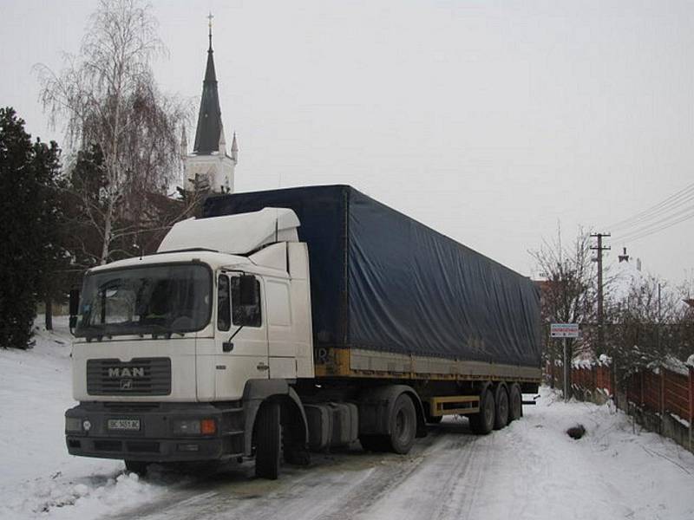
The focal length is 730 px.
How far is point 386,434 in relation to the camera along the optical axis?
10.8 meters

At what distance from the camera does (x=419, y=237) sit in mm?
12719

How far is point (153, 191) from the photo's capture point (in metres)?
26.3

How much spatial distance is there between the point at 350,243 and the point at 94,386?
380cm

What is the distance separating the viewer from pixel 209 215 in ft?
36.4

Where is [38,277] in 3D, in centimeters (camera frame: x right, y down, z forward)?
(-883, 51, 2102)

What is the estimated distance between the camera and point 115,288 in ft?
27.4

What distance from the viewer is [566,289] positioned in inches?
1115

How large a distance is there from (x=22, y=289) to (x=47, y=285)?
48.6 inches

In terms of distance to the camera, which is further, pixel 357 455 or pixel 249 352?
pixel 357 455

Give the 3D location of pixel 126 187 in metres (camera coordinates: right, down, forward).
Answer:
(-7.50, -2.46, 24.95)

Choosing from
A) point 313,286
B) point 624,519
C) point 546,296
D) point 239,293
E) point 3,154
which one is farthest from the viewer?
point 546,296

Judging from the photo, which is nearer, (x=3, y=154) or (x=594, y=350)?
(x=3, y=154)

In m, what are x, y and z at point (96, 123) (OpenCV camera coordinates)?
(-8.43, -4.60, 24.75)

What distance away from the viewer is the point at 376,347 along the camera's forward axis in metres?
10.5

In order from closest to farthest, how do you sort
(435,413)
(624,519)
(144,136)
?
(624,519)
(435,413)
(144,136)

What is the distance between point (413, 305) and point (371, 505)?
4.90 metres

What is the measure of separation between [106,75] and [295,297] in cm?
1840

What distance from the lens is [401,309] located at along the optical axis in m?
11.5

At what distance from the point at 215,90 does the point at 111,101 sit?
36648mm

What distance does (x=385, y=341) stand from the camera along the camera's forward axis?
10.8 metres

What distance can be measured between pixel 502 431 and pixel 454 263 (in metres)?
4.45

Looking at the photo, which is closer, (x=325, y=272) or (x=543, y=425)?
(x=325, y=272)
